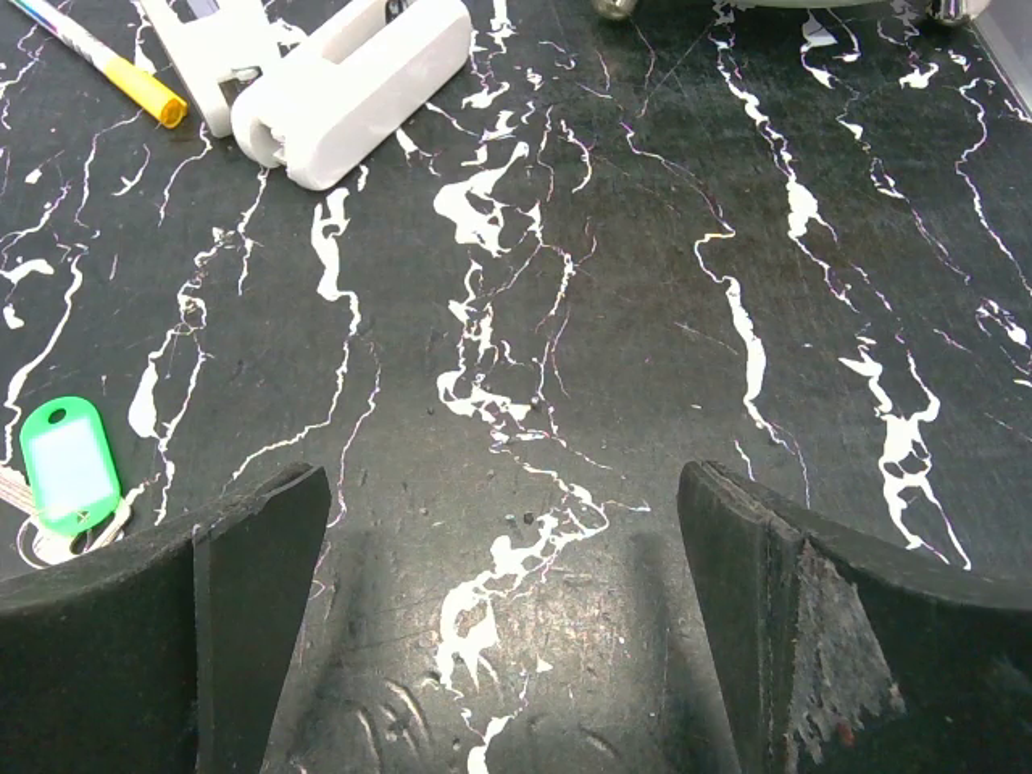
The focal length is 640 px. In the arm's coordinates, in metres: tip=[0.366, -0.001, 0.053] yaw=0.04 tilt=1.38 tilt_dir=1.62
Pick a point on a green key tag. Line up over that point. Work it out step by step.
Green key tag: at (66, 452)
Spot straight below the gripper: (491, 517)
Error right in the image ≈ -0.128 m
Error up in the image ≈ 0.019 m
Image right, in the arm's axes = (cos(yaw), sin(yaw)) = (cos(0.04), sin(0.04)) = (0.999, 0.040)
Image up, in the arm's axes = (-sin(yaw), cos(yaw)) = (-0.040, 0.999)
Move = error right × image right + error up × image up = -0.128 × (0.999, 0.040) + 0.019 × (-0.040, 0.999) = (-0.129, 0.014) m
Goal = tip + move = (0.366, -0.001) + (-0.129, 0.014) = (0.237, 0.013) m
Length of the move = √((-0.129)² + 0.014²) = 0.130 m
Lined up before the move (within 0.02 m)? 0.130 ≥ 0.02, so no
